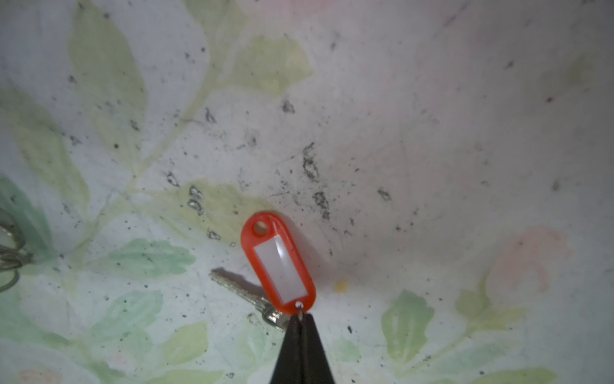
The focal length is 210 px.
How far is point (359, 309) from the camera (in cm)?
11.4
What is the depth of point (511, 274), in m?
0.10
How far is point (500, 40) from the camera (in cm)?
7.0
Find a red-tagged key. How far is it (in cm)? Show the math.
Location: (267, 243)
Endpoints: (253, 216), (299, 307)
Apparent span = sqrt((299 - 253)**2 + (307 - 216)**2) = 102 px
True span ~ 4.8 cm
Distance = focal length * true span / apparent span = 210 * 4.8 / 102 = 9.9 cm
